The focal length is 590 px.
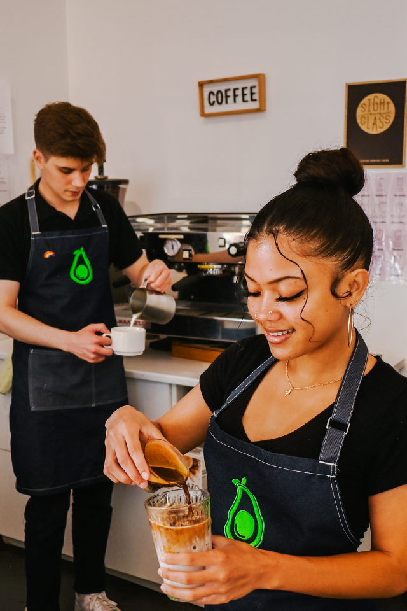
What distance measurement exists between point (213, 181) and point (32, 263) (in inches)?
42.3

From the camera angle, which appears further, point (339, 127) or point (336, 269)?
point (339, 127)

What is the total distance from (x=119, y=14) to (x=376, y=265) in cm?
175

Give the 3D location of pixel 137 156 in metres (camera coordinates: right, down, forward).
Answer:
(-0.33, -0.74, 2.90)

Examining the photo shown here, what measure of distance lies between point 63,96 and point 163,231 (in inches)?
50.4

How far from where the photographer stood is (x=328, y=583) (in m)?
0.89

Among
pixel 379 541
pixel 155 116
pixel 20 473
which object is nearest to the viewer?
pixel 379 541

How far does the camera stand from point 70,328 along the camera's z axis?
2008 mm

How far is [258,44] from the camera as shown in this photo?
8.14ft

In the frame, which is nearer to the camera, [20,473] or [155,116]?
[20,473]

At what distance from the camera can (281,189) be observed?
2.52m

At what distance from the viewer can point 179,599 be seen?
806 mm

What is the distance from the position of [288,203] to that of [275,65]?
162 centimetres

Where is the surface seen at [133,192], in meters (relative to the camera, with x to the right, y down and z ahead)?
(-0.35, -0.56, 2.93)

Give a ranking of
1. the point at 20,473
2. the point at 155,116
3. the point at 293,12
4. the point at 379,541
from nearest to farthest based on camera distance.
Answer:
the point at 379,541, the point at 20,473, the point at 293,12, the point at 155,116

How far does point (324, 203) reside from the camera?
3.41 feet

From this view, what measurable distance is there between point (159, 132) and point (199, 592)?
93.9 inches

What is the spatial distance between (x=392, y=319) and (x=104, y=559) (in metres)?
1.46

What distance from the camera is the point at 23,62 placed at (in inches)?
112

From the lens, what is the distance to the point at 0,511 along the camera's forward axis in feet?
8.42

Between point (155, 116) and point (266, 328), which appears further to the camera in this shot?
point (155, 116)

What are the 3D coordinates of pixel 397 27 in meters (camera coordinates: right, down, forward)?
(0.72, -1.03, 2.17)

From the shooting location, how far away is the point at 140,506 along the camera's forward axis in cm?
222
